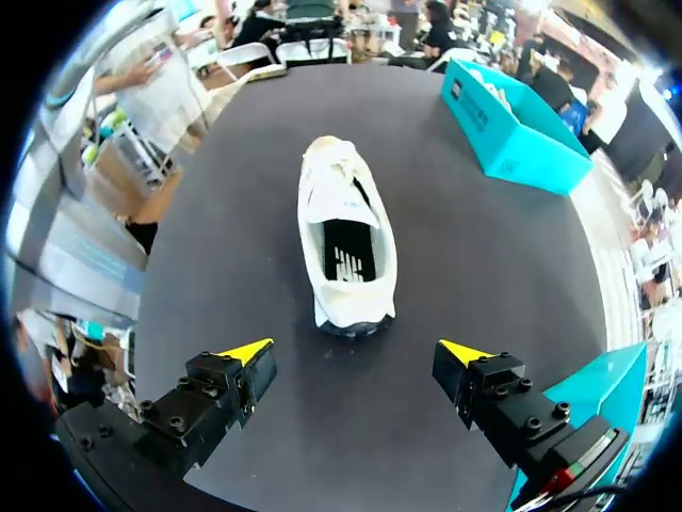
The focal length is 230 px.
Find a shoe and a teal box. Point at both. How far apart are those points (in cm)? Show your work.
Shoe: pixel (346, 235), depth ~ 25.6 cm
Teal box: pixel (526, 146), depth ~ 27.6 cm
Difference across the image ~ 36.5 cm
Depth difference = 27.6 - 25.6 = 2.0 cm
Distance = sqrt(difference across the image**2 + depth difference**2) = sqrt(36.5**2 + 2.0**2) = 36.6 cm
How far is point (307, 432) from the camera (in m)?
0.209
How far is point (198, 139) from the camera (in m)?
0.599
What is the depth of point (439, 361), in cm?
10.2
